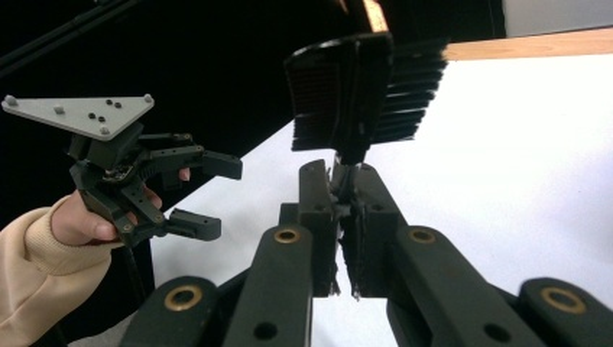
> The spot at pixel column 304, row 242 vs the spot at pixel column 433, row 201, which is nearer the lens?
the spot at pixel column 304, row 242
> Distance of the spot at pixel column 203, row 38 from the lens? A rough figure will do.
41 in
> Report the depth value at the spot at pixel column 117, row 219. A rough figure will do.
9 in
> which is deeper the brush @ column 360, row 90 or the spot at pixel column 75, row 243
the spot at pixel column 75, row 243
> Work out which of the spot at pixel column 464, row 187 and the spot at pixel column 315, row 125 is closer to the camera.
the spot at pixel column 315, row 125
